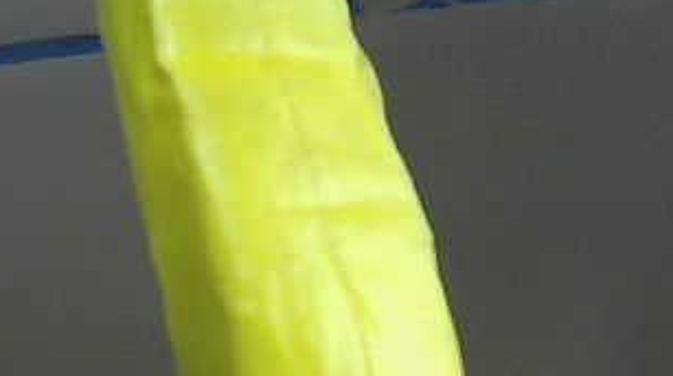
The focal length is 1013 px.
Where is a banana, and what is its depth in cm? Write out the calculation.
Pixel: (304, 324)
Edge pixels: (166, 307), (433, 254)
Size in pixels = sqrt((433 - 166)^2 + (307 - 254)^2) = 272 px
Real size: about 3.8 cm
Depth = focal length * real size / size in pixels = 1013 * 3.8 / 272 = 14.2 cm
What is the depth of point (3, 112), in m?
0.48
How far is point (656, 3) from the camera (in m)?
0.35
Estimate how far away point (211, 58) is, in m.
0.14
